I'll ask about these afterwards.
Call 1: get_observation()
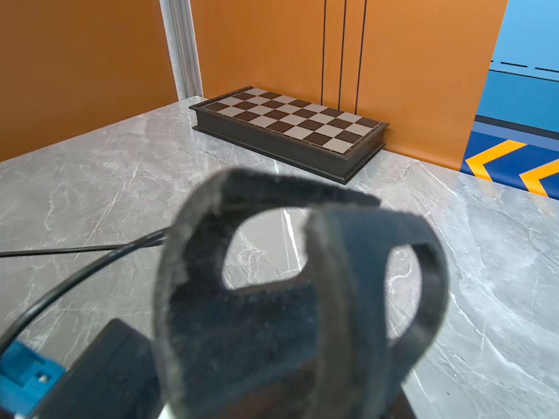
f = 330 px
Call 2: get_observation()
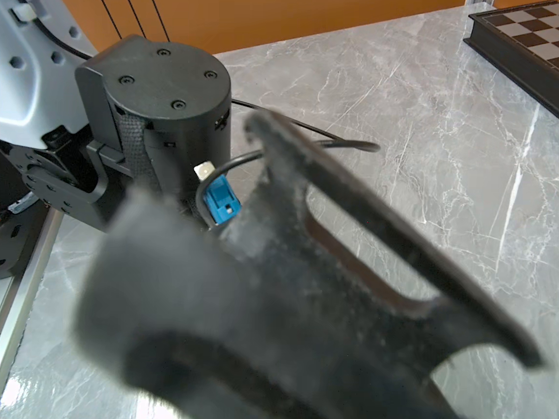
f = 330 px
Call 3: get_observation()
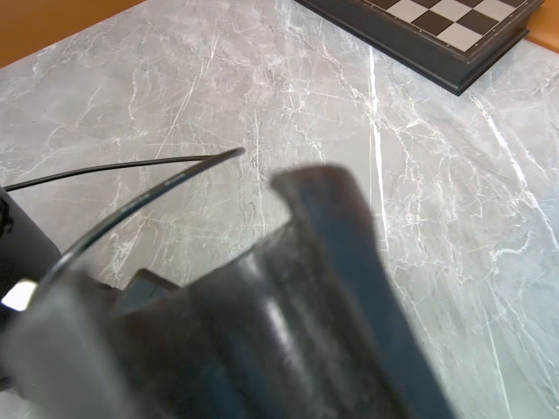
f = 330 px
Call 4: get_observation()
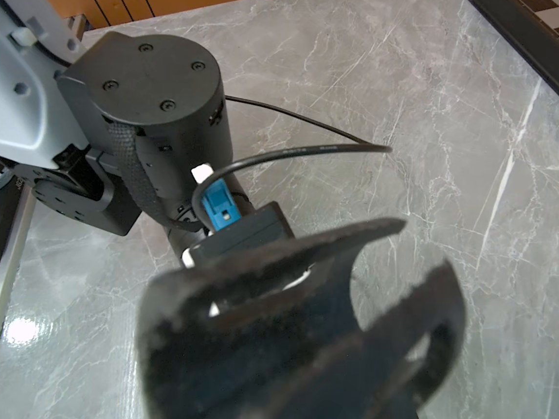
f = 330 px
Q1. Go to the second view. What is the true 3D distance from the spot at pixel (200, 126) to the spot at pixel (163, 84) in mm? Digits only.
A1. 27

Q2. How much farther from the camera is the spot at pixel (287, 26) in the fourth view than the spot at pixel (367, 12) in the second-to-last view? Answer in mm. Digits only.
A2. 103

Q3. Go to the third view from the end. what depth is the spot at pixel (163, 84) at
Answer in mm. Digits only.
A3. 169

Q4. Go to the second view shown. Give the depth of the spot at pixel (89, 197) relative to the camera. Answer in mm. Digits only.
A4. 222

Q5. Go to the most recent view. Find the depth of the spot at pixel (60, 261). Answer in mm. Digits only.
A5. 329

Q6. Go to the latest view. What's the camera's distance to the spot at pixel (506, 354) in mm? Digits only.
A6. 212

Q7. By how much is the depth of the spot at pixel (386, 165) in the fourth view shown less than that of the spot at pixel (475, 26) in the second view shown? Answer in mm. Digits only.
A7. 144

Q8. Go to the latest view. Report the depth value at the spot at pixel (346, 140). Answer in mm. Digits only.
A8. 339

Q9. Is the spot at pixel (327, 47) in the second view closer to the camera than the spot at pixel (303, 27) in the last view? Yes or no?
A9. No

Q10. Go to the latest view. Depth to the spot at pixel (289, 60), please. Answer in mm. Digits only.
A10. 427

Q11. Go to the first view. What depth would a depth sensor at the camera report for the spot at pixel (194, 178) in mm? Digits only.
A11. 487

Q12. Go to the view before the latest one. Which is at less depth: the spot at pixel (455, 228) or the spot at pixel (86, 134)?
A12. spot at pixel (455, 228)

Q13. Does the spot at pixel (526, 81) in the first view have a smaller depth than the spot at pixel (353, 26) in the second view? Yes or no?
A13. Yes

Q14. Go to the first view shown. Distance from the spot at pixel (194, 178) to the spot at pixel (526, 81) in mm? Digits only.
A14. 486

